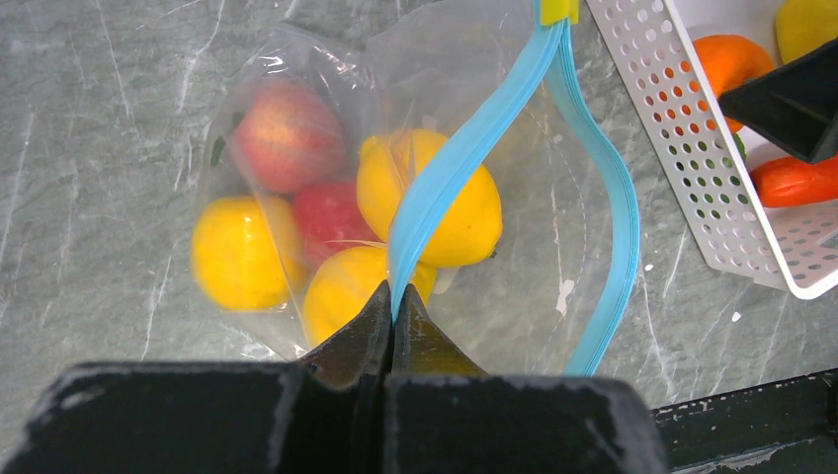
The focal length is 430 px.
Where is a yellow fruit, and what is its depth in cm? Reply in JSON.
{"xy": [242, 280], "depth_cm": 25.2}
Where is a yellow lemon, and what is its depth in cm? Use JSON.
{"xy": [350, 276], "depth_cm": 21.2}
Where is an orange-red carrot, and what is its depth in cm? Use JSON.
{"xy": [793, 183], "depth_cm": 34.1}
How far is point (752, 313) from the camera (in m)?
0.399
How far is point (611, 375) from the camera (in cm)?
38.0
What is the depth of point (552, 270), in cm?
36.2
